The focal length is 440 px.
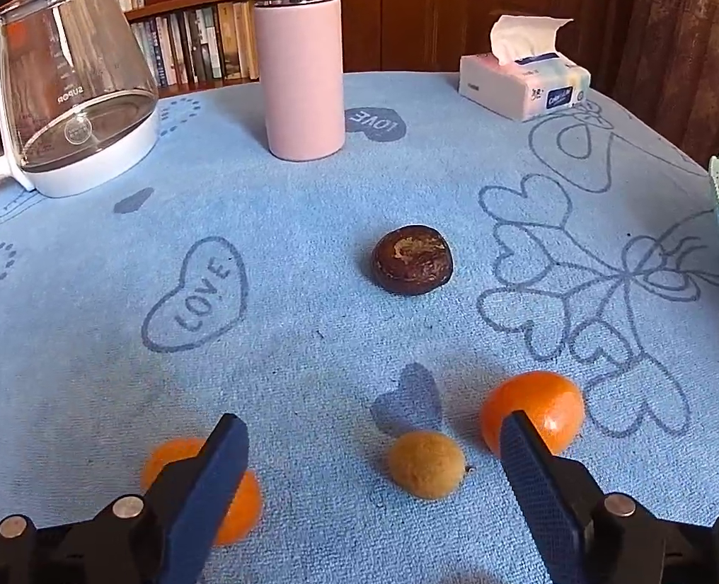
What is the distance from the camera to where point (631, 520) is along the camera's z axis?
0.061m

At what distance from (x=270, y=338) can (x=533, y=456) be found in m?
0.144

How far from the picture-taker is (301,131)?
311 millimetres

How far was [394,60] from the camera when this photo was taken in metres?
1.092

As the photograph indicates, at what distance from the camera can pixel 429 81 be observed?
0.452m

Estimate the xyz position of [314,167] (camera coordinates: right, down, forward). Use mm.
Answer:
(-33, -92, 311)

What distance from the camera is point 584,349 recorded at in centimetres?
19.5

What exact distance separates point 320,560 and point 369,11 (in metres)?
1.222

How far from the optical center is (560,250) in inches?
9.63

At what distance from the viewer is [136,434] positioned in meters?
0.166

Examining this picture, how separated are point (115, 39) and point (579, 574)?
1.402 feet

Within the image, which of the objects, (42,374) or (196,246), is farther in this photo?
(196,246)

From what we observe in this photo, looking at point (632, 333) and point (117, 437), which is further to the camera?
point (632, 333)

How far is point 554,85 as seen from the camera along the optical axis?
1.222 feet

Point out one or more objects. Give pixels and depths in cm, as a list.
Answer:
- dark fruit (414,260): 21.4 cm
- table (46,333): 20.1 cm
- pink flask (301,50): 26.6 cm
- tissue pack (524,86): 35.5 cm
- kettle (67,86): 26.7 cm
- brown fruit (426,464): 14.0 cm

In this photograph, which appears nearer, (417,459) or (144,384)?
(417,459)

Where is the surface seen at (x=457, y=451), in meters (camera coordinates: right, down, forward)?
(0.034, 0.056, 0.144)
